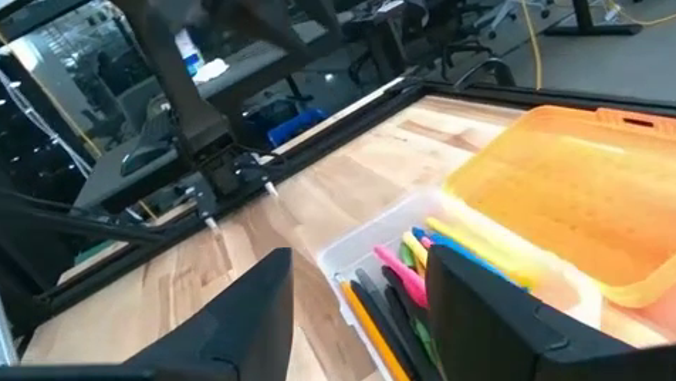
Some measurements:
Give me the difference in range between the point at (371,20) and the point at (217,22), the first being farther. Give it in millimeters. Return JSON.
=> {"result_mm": 1993}
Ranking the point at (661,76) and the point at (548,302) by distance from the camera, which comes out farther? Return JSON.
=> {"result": "point at (661,76)"}
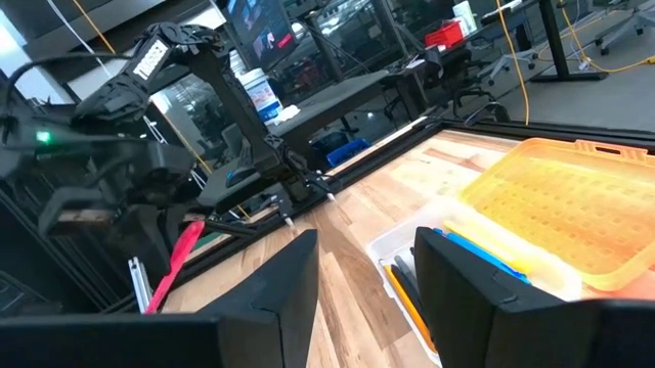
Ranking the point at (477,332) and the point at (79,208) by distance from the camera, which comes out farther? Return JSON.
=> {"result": "point at (79,208)"}
